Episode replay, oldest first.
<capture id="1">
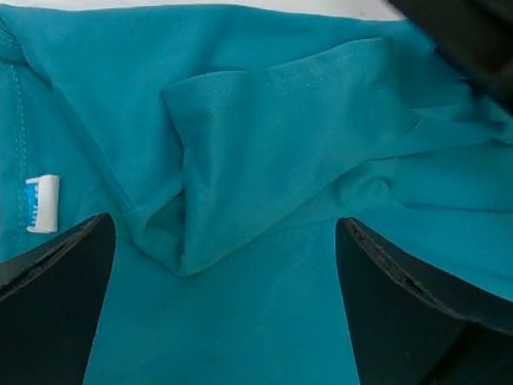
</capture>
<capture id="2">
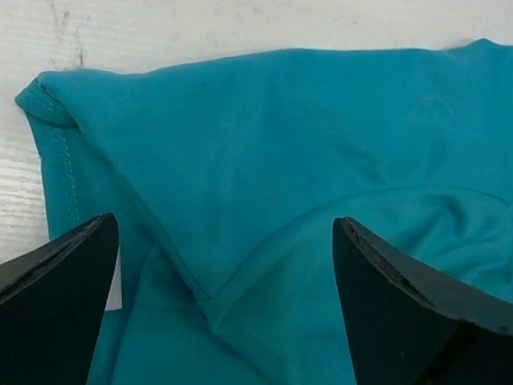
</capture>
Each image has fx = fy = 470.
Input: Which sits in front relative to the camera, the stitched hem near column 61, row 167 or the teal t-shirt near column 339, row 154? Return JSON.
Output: {"value": "stitched hem"}
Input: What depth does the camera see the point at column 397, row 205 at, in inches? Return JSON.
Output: {"value_in": 9.2}
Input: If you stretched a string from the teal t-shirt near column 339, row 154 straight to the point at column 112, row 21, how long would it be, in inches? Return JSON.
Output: {"value_in": 4.8}
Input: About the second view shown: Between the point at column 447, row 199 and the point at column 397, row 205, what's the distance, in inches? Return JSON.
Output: {"value_in": 1.2}
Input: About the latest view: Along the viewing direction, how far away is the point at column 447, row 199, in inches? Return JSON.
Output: {"value_in": 9.5}
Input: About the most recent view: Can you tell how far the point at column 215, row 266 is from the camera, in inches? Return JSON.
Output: {"value_in": 7.5}
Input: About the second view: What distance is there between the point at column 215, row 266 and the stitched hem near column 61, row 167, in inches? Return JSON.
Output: {"value_in": 3.0}
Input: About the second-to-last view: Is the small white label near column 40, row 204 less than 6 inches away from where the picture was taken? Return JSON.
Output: {"value": false}
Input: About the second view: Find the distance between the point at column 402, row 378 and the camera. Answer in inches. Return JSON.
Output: {"value_in": 3.5}
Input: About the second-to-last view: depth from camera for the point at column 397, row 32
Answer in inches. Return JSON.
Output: {"value_in": 11.1}
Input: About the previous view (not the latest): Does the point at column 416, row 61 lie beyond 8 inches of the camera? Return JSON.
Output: {"value": true}
